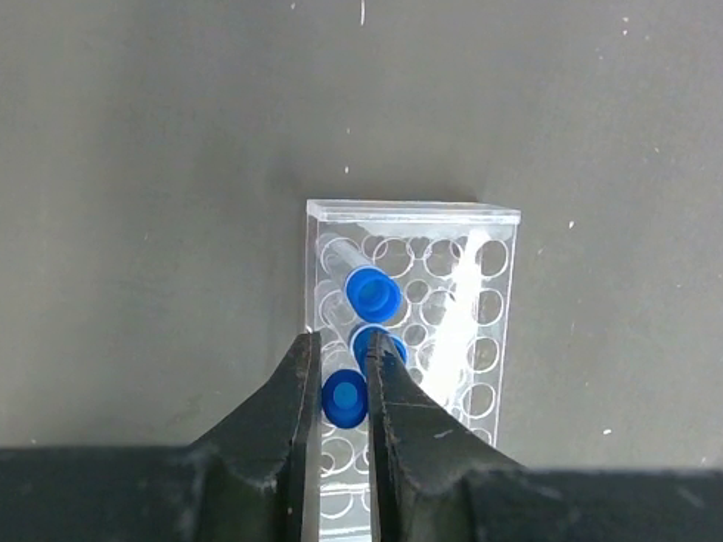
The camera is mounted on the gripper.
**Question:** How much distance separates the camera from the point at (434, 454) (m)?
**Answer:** 0.07 meters.

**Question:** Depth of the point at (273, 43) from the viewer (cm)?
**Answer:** 22 centimeters.

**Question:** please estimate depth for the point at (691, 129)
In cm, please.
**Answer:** 26 centimeters.

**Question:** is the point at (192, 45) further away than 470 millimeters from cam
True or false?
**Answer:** False.

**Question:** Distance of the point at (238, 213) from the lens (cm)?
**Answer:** 22 centimeters.

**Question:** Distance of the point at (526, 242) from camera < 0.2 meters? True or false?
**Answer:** False.

